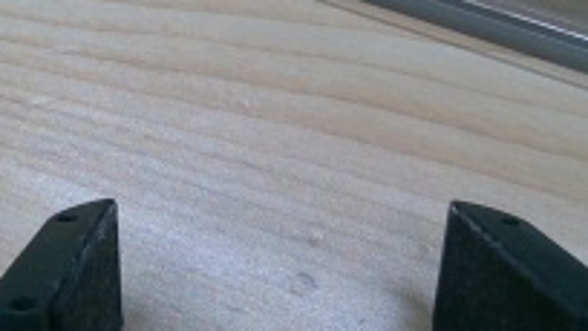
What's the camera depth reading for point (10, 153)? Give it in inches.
The depth is 4.7 inches.
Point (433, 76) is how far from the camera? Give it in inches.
About 5.5 inches from the camera.
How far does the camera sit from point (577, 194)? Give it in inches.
The camera is 5.0 inches from point (577, 194).
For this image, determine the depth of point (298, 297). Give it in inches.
Approximately 4.3 inches.
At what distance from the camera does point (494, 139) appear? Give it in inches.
Close to 5.2 inches.
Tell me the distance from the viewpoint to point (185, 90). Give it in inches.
Maybe 5.2 inches.
